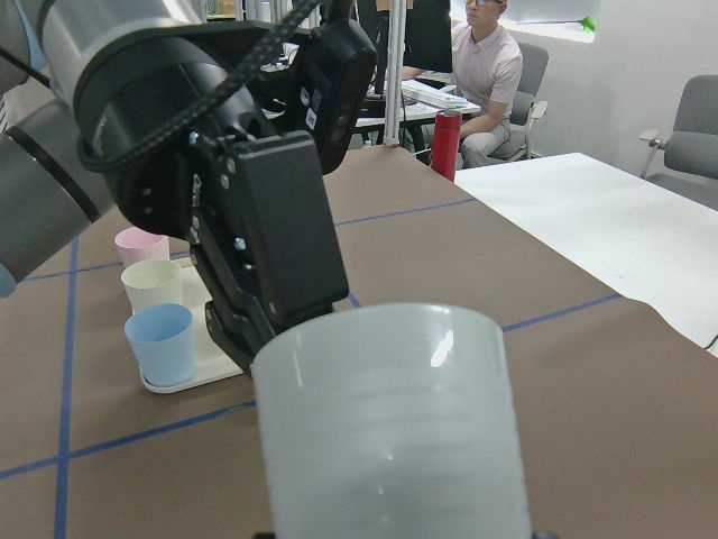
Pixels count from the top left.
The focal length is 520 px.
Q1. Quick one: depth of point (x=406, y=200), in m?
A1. 1.135 metres

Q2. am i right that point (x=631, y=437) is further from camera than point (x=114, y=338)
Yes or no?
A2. no

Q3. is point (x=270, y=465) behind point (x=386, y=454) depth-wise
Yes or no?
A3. yes

